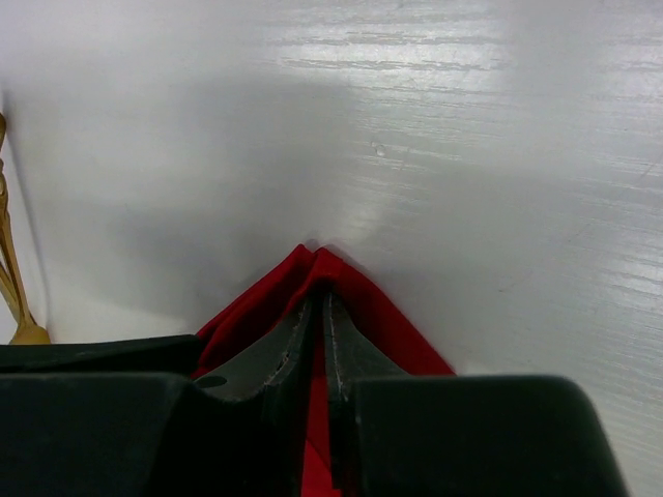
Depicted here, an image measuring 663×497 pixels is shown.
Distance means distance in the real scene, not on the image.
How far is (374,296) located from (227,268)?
0.065m

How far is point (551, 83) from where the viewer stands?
0.323 ft

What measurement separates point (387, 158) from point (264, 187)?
47 mm

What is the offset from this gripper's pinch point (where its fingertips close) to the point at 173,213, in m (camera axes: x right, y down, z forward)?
(-0.061, -0.035, 0.021)

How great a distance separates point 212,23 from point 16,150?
13.9 cm

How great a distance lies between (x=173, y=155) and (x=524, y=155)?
0.124m

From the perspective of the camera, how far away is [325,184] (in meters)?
0.135

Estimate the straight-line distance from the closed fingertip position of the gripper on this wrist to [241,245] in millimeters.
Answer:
39

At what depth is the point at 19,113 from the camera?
0.188 m

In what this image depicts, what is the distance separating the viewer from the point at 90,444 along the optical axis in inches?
1.34

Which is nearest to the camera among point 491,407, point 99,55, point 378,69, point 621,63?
point 491,407

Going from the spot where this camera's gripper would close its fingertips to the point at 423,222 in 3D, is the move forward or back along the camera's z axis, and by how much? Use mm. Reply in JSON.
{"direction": "back", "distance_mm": 23}

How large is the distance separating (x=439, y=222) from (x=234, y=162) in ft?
0.247

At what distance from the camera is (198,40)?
0.442ft

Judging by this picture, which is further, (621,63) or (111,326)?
(111,326)

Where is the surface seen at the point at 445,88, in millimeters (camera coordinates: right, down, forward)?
(30, -44, 109)

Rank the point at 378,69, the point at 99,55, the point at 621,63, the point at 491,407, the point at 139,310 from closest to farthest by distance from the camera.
the point at 491,407 < the point at 621,63 < the point at 378,69 < the point at 99,55 < the point at 139,310

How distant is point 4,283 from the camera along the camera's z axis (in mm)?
235

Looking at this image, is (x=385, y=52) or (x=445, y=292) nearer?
(x=385, y=52)

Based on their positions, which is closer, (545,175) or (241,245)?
(545,175)

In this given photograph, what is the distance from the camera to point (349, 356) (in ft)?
0.293

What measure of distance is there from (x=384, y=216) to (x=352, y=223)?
0.012 m

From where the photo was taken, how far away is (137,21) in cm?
14.2

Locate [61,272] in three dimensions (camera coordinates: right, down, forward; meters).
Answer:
(-0.151, 0.012, 0.225)

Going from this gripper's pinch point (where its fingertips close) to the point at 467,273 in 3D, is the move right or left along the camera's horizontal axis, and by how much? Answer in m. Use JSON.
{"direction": "right", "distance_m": 0.047}

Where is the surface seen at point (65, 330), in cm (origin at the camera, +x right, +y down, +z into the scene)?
(-16.4, 4.9, 24.8)

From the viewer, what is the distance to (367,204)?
13.2 cm
